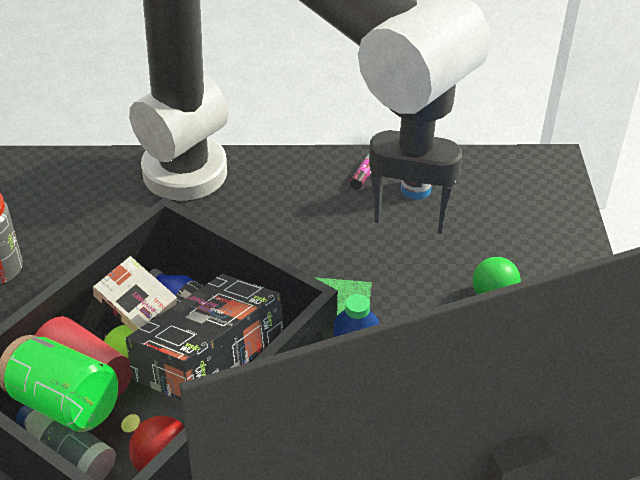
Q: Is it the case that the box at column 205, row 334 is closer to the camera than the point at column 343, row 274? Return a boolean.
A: True
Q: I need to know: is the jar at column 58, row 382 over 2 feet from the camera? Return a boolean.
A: True
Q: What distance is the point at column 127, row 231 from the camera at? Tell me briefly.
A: About 4.5 feet from the camera.
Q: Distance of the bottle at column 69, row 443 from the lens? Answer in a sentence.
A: That's 4.0 feet.
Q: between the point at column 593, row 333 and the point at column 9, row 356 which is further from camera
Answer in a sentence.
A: The more distant is the point at column 9, row 356.
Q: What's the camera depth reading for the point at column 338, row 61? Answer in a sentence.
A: It's about 10.1 feet away.
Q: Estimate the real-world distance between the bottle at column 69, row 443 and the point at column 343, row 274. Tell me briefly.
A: About 1.6 feet.
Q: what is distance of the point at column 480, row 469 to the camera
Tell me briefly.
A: 3.2 feet.
